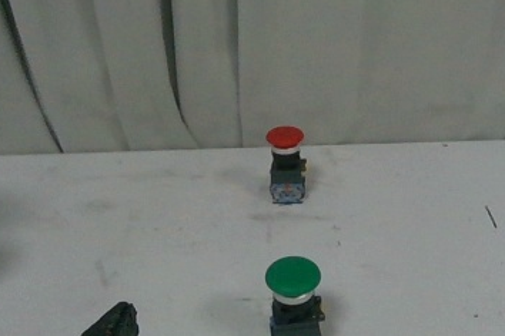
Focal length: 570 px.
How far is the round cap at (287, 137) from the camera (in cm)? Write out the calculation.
Real size ≈ 3.7 cm
Endpoints: (266, 137), (303, 137)
Size in pixels = 303 - 266 = 37 px
Distance = focal length * real size / size in pixels = 570 * 3.7 / 37 = 57.0 cm
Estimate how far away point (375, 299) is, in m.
0.475
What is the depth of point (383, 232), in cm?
55.4
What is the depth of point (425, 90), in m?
0.657
